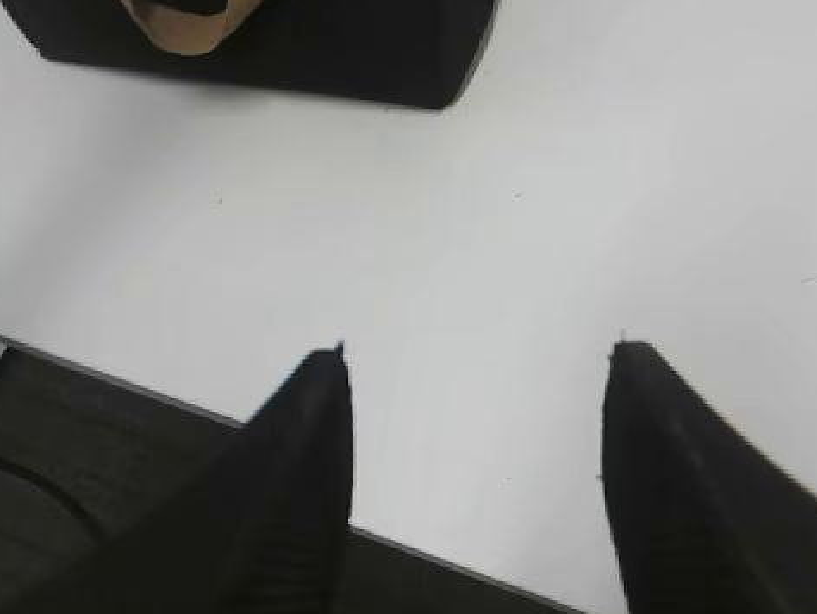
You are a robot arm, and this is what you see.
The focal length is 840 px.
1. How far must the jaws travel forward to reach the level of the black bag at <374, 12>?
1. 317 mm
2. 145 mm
1
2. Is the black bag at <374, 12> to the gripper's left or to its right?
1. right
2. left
2
